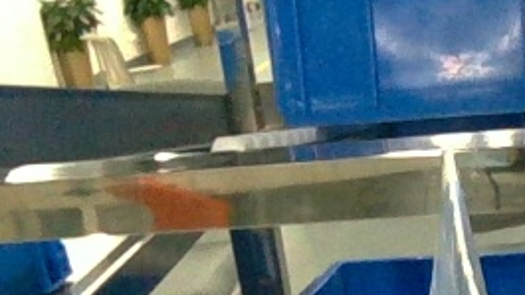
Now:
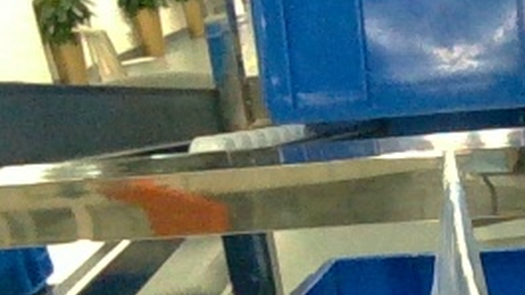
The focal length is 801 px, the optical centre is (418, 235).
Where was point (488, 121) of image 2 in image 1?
[492, 124]
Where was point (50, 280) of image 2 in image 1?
[68, 278]
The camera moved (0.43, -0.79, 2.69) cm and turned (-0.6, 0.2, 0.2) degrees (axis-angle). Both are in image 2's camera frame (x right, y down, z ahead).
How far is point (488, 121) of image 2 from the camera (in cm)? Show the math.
Same point in image 1: (492, 124)
Lens distortion: small
Corrected for the turn = (492, 124) rotated by (0.6, -0.2, -0.2) degrees = (489, 115)
Parallax in y = 115 - 121 = -6 px, too small to triangulate
Depth by eye ≈ 72.4 cm
